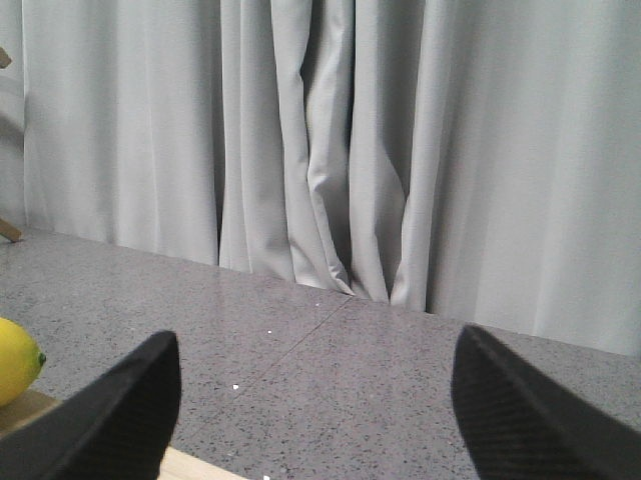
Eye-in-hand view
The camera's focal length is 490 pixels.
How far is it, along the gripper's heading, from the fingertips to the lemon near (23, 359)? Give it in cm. 15.4 cm
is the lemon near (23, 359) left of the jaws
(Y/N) Y
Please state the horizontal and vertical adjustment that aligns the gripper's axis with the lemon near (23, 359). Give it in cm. left by 17.8 cm / down by 10.6 cm
